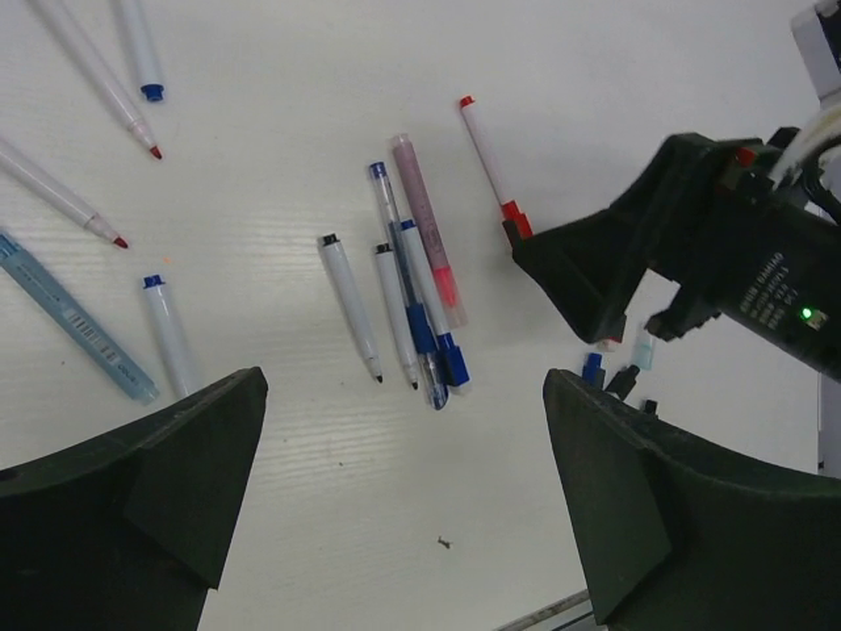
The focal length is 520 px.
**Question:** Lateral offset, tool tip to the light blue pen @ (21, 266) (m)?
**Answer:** 0.156 metres to the left.

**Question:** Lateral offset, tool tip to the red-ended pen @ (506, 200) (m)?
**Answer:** 0.061 metres to the right.

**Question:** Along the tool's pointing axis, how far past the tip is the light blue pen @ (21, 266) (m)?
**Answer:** 0.066 metres.

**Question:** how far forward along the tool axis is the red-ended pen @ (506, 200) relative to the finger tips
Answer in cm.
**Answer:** 19.4 centimetres.

